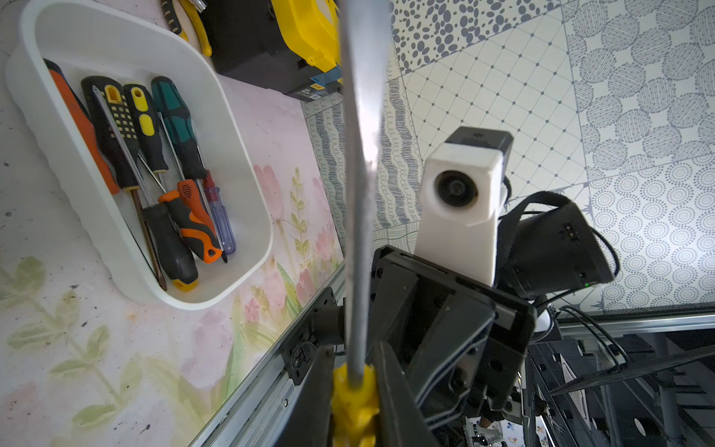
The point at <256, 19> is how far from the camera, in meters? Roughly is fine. 0.34 m.
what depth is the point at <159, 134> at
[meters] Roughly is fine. 0.28 m.
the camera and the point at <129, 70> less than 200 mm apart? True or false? False.
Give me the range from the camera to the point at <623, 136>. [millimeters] 529 mm.
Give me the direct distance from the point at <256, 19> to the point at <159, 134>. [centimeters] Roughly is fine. 19 cm.
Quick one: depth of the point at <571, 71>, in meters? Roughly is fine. 0.53 m.
